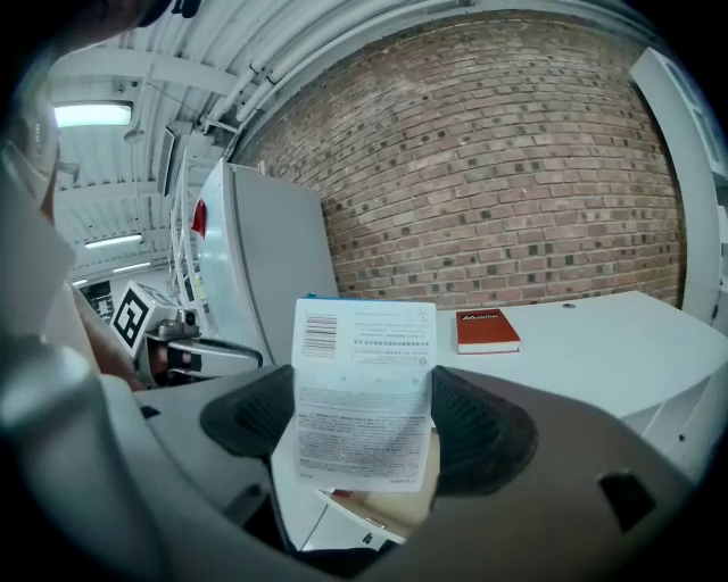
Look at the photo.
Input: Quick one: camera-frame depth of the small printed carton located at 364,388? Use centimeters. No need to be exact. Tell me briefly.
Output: 8 cm or so.
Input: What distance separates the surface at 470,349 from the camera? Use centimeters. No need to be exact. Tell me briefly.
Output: Roughly 41 cm.
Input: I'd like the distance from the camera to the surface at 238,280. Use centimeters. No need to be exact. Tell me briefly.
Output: Approximately 51 cm.
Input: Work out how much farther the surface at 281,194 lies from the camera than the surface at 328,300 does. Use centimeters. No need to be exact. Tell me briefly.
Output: It's 60 cm farther away.
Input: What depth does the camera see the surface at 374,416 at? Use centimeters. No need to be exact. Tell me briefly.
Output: Approximately 8 cm.
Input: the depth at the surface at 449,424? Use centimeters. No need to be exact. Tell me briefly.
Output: Maybe 6 cm.
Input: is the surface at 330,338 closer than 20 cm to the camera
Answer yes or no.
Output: Yes
